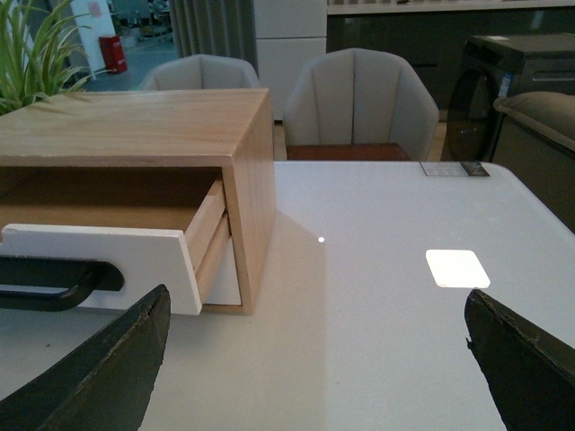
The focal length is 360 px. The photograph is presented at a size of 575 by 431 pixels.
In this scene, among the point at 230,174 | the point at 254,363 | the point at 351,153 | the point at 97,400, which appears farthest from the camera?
the point at 351,153

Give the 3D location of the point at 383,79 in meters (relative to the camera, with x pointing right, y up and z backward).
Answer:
(0.303, 0.445, -1.130)

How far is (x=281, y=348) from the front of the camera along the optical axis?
0.412 meters

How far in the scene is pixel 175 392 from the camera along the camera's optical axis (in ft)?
1.215

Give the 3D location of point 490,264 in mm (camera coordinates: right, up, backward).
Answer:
(304, -67, -534)

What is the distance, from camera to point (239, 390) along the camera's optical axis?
372 mm

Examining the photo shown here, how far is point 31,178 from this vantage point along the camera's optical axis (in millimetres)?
504

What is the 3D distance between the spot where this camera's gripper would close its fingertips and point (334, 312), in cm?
37.2

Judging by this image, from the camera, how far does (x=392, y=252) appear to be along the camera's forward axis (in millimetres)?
559

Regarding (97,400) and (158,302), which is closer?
(97,400)

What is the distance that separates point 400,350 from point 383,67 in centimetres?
96.9

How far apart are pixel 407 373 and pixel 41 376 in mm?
387

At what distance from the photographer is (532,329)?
79 mm

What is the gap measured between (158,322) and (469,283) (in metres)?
0.507

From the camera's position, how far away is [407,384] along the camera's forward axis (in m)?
0.373

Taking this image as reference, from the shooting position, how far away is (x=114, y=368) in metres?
0.072

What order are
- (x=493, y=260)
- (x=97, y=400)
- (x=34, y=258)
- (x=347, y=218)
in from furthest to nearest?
(x=347, y=218)
(x=493, y=260)
(x=34, y=258)
(x=97, y=400)

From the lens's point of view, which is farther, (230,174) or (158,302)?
(230,174)

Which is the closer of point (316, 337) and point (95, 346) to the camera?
point (95, 346)

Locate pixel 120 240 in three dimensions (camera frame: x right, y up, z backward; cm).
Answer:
(-11.8, -1.5, -25.2)

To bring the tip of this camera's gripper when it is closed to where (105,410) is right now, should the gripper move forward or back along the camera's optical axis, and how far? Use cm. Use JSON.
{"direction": "back", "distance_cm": 3.0}

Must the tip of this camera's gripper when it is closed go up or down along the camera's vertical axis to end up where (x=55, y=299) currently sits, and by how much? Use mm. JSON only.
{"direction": "down", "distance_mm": 33}

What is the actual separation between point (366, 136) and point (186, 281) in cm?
104.8

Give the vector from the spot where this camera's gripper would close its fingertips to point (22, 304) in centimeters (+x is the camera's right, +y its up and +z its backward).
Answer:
(-19.6, -3.8, -15.1)

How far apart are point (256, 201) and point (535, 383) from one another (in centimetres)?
38.5

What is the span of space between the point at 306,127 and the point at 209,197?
907 millimetres

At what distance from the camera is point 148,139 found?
1.221 ft
